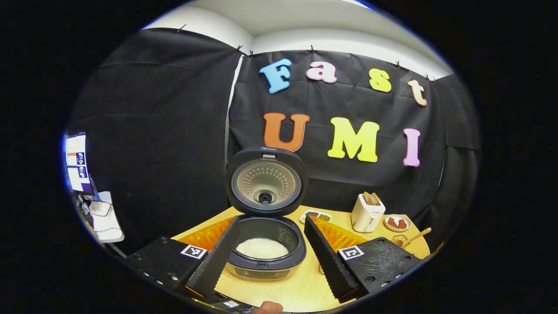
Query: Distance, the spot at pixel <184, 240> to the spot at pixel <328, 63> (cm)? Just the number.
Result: 117.0
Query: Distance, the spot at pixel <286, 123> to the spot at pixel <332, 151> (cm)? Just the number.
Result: 35.6
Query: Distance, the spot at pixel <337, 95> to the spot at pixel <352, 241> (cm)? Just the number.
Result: 91.7
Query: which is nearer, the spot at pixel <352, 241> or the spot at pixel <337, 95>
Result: spot at pixel <352, 241>
